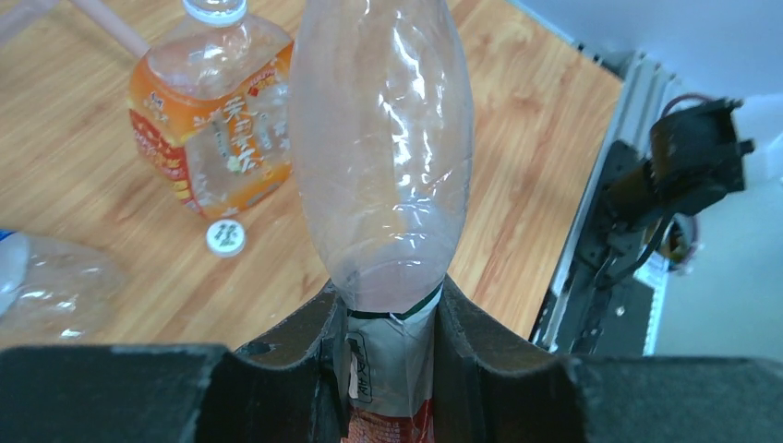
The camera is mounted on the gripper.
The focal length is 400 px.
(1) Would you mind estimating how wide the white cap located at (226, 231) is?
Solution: Something like 3.0 cm.
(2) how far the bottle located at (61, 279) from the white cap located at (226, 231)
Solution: I get 11.0 cm.
